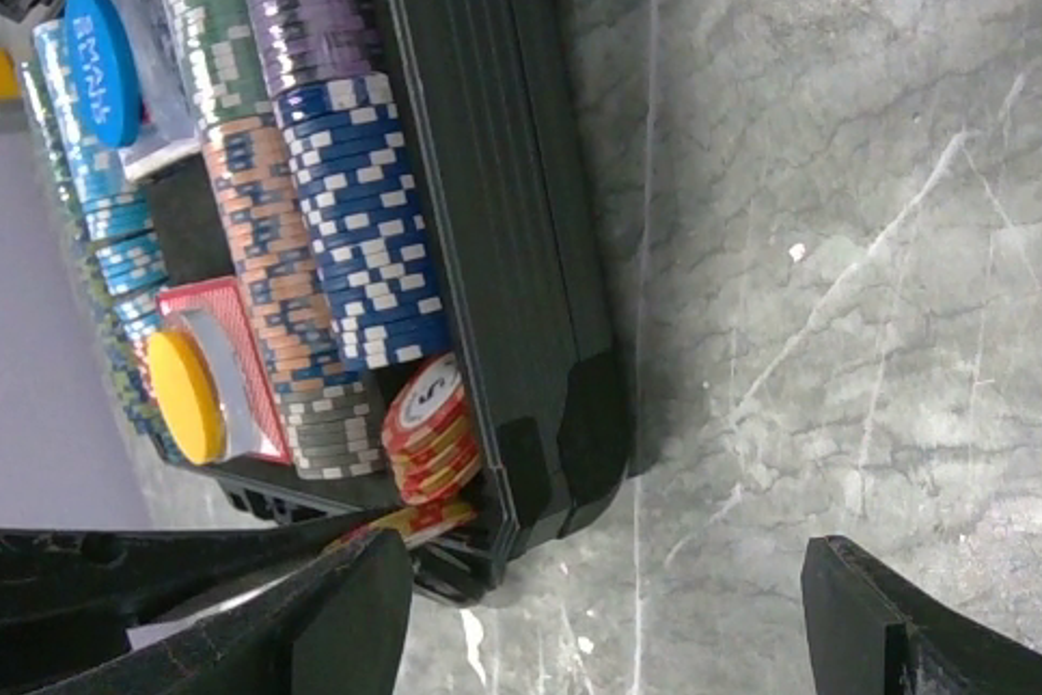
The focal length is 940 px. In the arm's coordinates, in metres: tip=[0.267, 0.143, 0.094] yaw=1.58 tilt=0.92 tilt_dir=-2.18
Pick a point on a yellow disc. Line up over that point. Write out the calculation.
Yellow disc: pixel (177, 365)
Where the gripper would land: (906, 414)
Gap right in the image ≈ -0.235 m
Gap up in the image ≈ -0.027 m (measured in the arm's xy plane; from this camera angle, the point appears above the landing spot)
Image right, in the arm's axes = (cos(yaw), sin(yaw)) = (cos(1.58), sin(1.58)) = (-0.009, 1.000)
Image up, in the arm's axes = (-sin(yaw), cos(yaw)) = (-1.000, -0.009)
Move = gap right · image right + gap up · image up = -0.235 · (-0.009, 1.000) + (-0.027) · (-1.000, -0.009) = (0.029, -0.235) m
Goal = tip + move = (0.267, 0.143) + (0.029, -0.235) = (0.296, -0.092) m
Length of the move = √(0.029² + (-0.235)²) = 0.237 m
Lined up to begin with (within 0.02 m)? 0.237 ≥ 0.02, so no
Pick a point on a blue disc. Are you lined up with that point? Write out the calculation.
Blue disc: pixel (102, 57)
Where the gripper would land: (906, 414)
Gap right in the image ≈ -0.246 m
Gap up in the image ≈ 0.073 m
Image right, in the arm's axes = (cos(yaw), sin(yaw)) = (cos(1.58), sin(1.58)) = (-0.009, 1.000)
Image up, in the arm's axes = (-sin(yaw), cos(yaw)) = (-1.000, -0.009)
Move = gap right · image right + gap up · image up = -0.246 · (-0.009, 1.000) + 0.073 · (-1.000, -0.009) = (-0.071, -0.247) m
Goal = tip + move = (0.267, 0.143) + (-0.071, -0.247) = (0.196, -0.104) m
Length of the move = √((-0.071)² + (-0.247)²) = 0.257 m
Lined up (within 0.02 m)? 0.257 ≥ 0.02, so no
